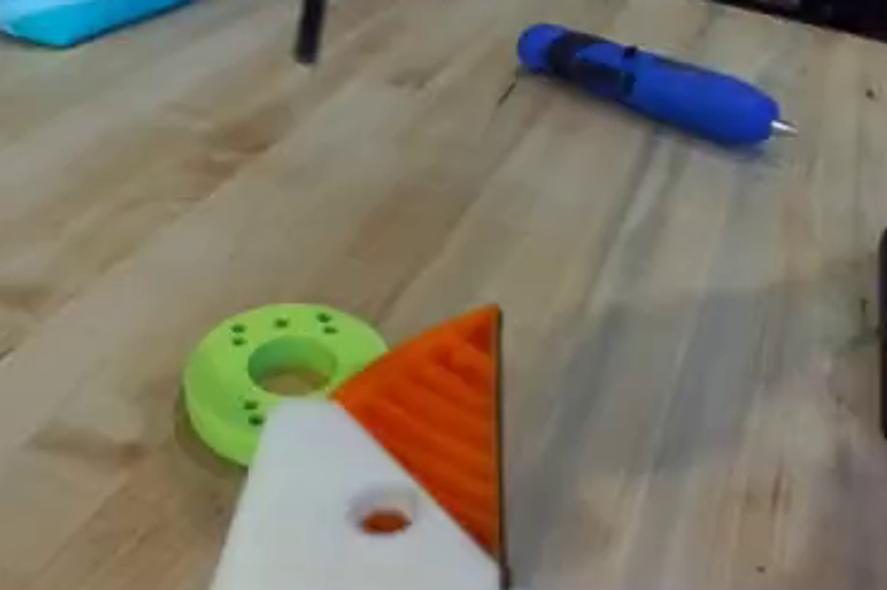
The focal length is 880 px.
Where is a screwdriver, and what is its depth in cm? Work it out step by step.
Location: (688, 95)
Edges: (645, 115), (666, 59)
Span in pixels = sqrt((666 - 645)**2 + (115 - 59)**2) = 60 px
Physical span ~ 4.2 cm
Depth = focal length * physical span / span in pixels = 880 * 4.2 / 60 = 61.6 cm
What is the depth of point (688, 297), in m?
0.49
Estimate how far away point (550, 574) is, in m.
0.33
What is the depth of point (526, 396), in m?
0.41
